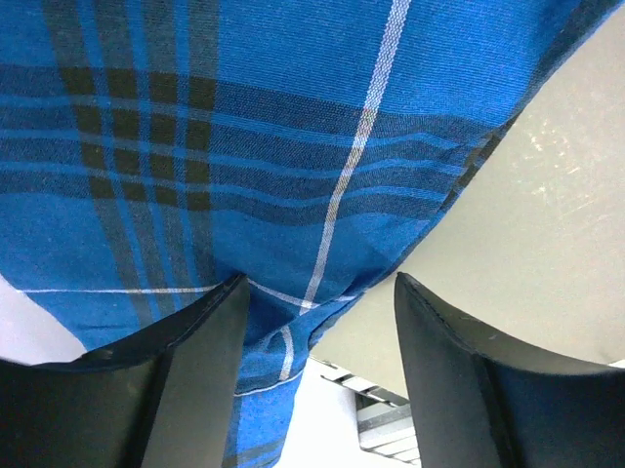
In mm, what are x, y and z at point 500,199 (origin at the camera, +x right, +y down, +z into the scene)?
(61, -12, 127)

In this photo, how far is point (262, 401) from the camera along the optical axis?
15.9cm

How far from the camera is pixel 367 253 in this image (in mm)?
127

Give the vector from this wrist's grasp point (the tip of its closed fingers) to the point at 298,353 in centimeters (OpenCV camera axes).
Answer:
(-0.9, 2.8, 0.3)

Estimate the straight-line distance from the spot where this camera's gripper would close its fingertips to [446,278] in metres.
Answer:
0.05

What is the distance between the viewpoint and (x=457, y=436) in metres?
0.08

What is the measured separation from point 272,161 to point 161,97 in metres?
0.03

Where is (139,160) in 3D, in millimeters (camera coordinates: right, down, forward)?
(-49, -20, 103)

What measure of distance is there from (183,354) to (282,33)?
0.233 feet

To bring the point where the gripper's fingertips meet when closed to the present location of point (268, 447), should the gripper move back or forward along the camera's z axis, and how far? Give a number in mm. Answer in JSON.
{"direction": "forward", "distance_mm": 32}

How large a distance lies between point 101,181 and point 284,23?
0.07 meters

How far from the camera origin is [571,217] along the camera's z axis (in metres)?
0.14

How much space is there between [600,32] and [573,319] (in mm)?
147

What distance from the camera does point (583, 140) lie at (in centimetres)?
11.3

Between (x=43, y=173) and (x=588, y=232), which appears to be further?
(x=588, y=232)

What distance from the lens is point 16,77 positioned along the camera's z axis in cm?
8.6

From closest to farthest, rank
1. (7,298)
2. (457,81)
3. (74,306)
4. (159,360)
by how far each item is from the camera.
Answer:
1. (159,360)
2. (457,81)
3. (74,306)
4. (7,298)

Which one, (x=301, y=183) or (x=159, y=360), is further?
(x=301, y=183)

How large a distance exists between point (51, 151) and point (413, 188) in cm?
10.0

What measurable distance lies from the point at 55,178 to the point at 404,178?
0.321 feet

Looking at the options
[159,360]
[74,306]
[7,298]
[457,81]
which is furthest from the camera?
[7,298]

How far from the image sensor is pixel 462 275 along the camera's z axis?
0.16m

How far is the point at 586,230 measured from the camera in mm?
143

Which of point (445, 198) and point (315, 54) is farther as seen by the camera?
point (445, 198)

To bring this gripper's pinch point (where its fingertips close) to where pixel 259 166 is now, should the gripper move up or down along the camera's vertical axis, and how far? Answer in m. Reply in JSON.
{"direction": "up", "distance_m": 0.037}

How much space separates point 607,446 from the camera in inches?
1.61

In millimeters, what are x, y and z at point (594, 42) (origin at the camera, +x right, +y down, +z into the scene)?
(68, -47, 93)
